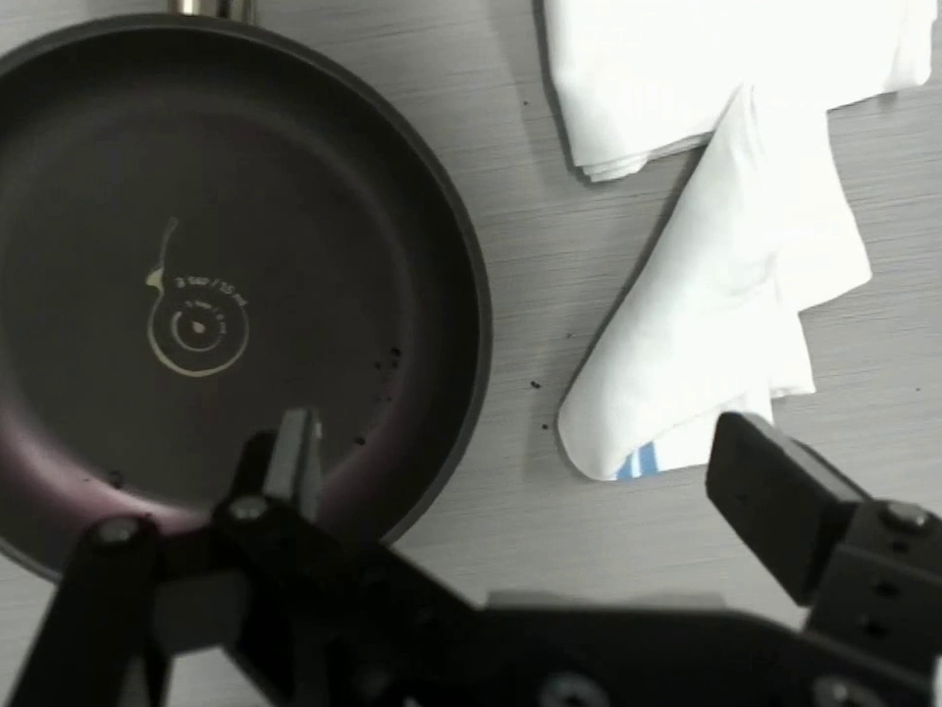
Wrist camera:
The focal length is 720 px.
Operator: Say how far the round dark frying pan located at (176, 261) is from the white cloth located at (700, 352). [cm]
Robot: Approximately 29.5 cm.
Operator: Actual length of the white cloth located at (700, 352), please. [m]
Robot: Approximately 0.207 m.
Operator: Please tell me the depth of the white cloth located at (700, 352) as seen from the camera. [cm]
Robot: Approximately 38.8 cm.
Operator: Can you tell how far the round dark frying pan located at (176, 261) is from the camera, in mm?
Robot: Approximately 413 mm.
